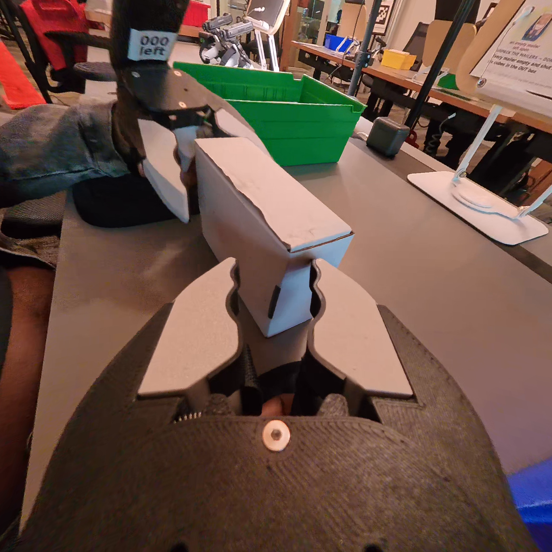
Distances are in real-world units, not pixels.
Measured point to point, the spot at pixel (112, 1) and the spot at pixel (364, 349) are 285mm apart.
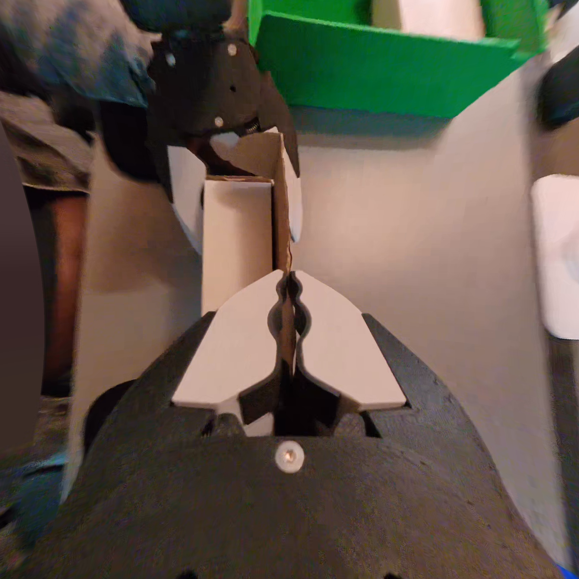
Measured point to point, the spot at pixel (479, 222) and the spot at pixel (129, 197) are 441mm apart.
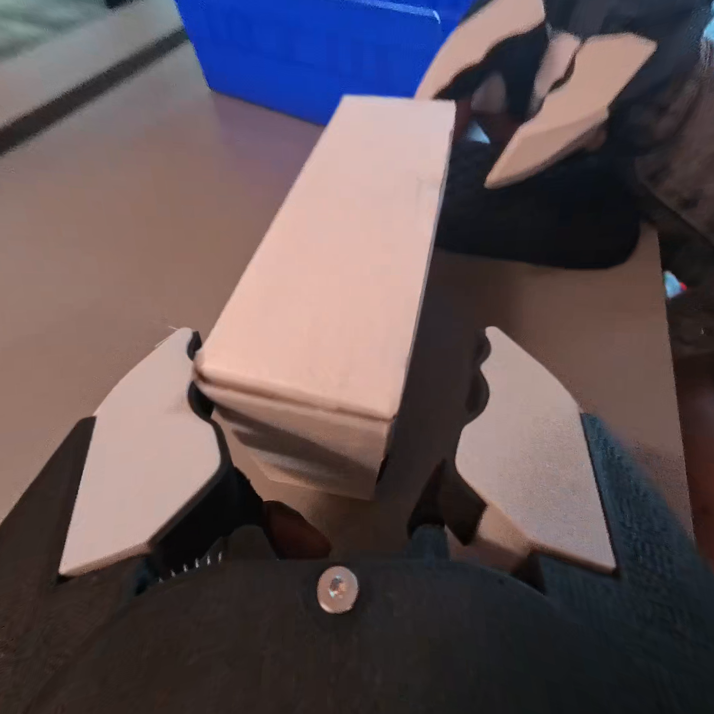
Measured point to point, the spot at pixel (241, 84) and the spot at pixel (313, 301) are 390mm apart.
